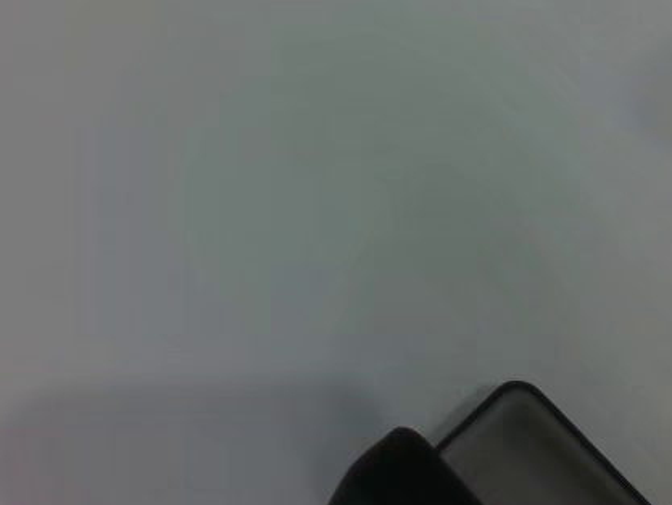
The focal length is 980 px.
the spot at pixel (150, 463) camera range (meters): 0.271
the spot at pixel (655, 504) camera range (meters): 0.255
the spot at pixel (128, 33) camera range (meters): 0.329
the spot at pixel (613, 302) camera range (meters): 0.276
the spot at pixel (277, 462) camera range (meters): 0.268
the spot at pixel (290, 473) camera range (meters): 0.266
